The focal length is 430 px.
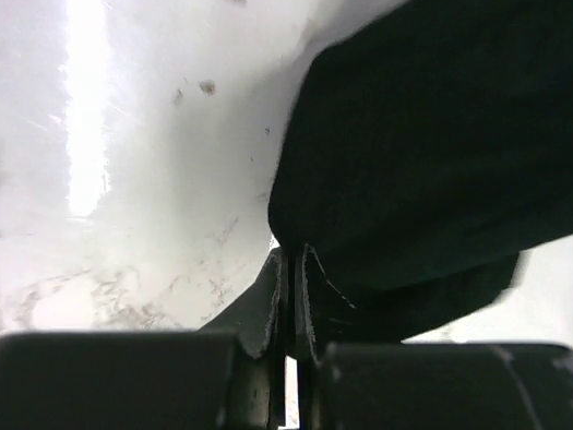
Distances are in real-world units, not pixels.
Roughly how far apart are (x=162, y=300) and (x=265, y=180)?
0.069 m

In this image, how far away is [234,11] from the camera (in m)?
0.143

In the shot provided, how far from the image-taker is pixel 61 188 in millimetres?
156

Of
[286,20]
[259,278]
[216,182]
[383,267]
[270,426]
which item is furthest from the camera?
[383,267]

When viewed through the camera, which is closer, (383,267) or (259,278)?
(259,278)

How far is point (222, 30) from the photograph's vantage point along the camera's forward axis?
14.5 cm

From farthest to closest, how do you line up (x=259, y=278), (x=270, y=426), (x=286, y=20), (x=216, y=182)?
(x=216, y=182) → (x=286, y=20) → (x=259, y=278) → (x=270, y=426)

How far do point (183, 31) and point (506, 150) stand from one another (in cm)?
14.1

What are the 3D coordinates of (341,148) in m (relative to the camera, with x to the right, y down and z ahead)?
(0.022, -0.027, 0.174)

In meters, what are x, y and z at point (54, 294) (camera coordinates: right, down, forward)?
(-0.093, 0.032, 0.174)

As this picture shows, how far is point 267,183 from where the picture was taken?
0.174m

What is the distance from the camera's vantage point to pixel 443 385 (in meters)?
0.031

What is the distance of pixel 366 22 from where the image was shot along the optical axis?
0.507 ft

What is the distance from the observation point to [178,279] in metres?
0.184

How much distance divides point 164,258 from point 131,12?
93mm

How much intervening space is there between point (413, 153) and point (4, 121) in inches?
5.99

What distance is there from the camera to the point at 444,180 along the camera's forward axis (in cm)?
18.4

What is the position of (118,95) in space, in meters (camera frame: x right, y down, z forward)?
(-0.058, -0.041, 0.147)

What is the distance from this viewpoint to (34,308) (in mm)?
174

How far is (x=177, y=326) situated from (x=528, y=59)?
18.9 centimetres

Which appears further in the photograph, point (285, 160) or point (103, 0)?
point (285, 160)

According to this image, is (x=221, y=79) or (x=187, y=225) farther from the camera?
(x=187, y=225)

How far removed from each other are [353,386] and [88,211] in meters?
0.153
